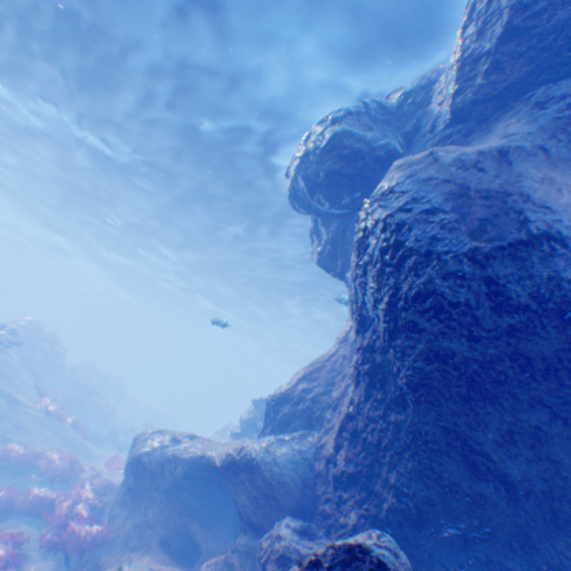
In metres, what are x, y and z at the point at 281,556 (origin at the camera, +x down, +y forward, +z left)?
(4.26, 6.72, 0.09)

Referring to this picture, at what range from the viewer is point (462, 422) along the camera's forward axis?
18.3ft

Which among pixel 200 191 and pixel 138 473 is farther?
pixel 200 191

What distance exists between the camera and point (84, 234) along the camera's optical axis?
1425 inches

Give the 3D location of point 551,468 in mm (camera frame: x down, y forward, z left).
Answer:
(2169, 5417, -3081)

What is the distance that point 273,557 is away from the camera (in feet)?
22.3

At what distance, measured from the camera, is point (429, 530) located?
600 cm

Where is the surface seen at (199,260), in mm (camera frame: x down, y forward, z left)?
(-1709, 30855, 6273)

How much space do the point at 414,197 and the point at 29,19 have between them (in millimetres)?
14369

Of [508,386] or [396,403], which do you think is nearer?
[508,386]

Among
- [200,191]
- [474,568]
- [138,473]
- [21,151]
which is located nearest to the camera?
[474,568]

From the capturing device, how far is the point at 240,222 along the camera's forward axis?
72.7ft

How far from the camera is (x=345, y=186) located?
9114mm

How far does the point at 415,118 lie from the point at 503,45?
2.05 m

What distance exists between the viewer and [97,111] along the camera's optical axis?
675 inches

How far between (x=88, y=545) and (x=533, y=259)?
1099 centimetres

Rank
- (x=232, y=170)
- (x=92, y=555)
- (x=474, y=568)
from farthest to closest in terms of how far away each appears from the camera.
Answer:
(x=232, y=170)
(x=92, y=555)
(x=474, y=568)

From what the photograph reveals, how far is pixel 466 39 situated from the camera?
7490 mm

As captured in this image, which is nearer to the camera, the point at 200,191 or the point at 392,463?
the point at 392,463

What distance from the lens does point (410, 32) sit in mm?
9900

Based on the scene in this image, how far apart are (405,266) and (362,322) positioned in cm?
146

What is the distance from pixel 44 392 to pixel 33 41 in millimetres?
15962

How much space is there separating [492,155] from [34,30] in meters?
14.9
